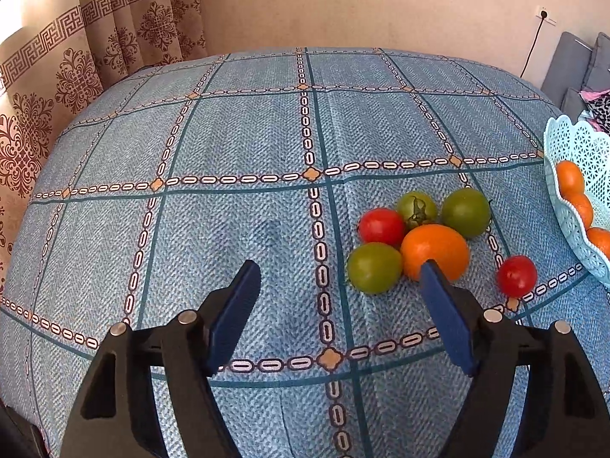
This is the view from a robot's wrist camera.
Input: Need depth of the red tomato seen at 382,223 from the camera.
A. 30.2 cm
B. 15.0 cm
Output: B
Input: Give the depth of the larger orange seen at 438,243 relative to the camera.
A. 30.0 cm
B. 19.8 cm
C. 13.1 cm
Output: C
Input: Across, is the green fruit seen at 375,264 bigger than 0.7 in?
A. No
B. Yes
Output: B
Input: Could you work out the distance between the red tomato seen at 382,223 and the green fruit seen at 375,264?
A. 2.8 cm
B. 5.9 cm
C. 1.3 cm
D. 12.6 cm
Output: A
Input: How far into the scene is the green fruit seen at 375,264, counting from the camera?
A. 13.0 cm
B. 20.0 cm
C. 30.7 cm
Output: A
